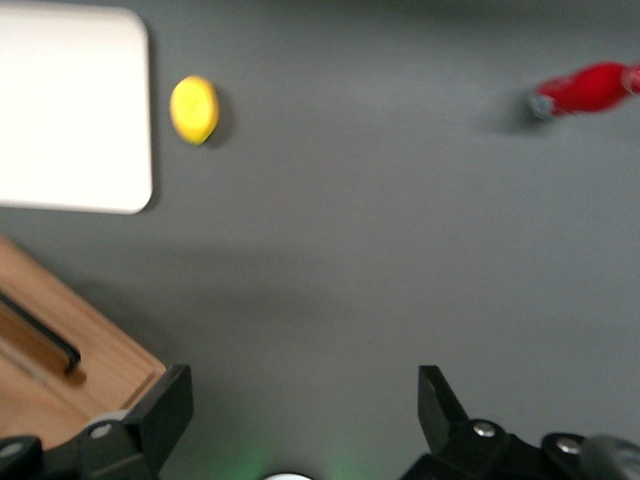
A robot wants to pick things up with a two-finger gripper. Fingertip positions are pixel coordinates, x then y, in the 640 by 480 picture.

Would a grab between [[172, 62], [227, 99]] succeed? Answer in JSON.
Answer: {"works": false, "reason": "slips"}

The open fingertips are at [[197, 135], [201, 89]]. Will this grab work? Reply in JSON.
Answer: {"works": false, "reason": "too_narrow"}

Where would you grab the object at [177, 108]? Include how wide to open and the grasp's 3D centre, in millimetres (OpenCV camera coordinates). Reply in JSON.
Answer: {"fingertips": [[197, 145], [202, 78]], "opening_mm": 90, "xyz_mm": [-173, -177, 531]}

